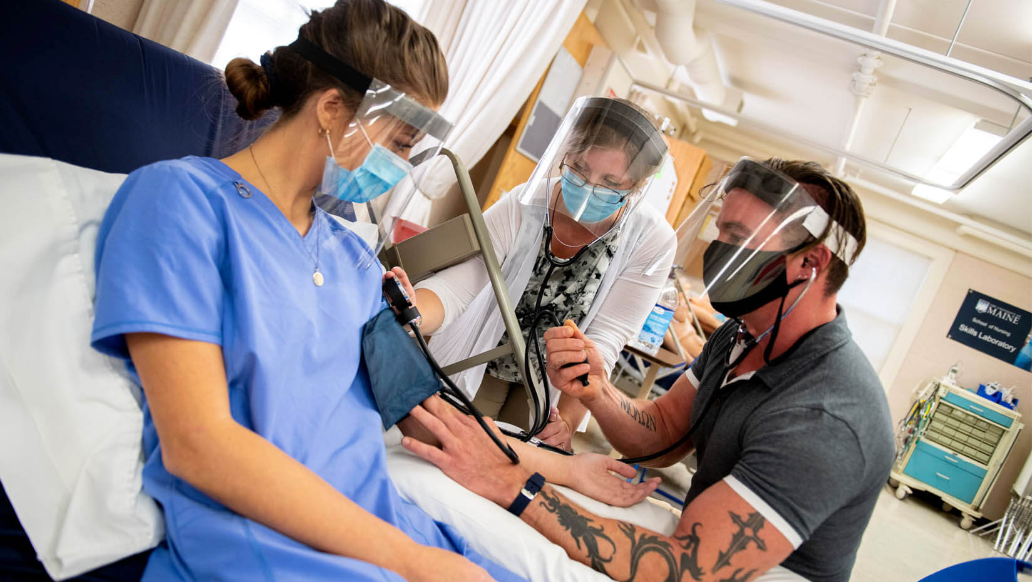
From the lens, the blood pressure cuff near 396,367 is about 91 cm away.
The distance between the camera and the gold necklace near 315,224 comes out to 86 cm.
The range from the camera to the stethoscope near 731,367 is 104 cm.
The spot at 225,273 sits 72 cm from the camera.
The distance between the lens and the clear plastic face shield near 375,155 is 78 cm.
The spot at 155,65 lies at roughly 100 cm from the camera.
